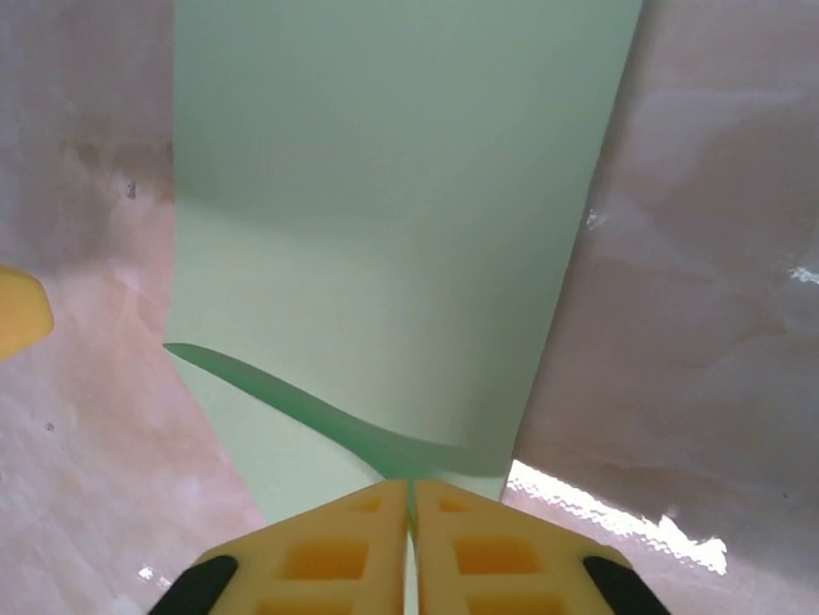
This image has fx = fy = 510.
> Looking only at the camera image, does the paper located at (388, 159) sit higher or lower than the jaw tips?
higher
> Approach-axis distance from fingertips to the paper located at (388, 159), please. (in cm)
3.8 centimetres
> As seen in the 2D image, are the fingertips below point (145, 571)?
no
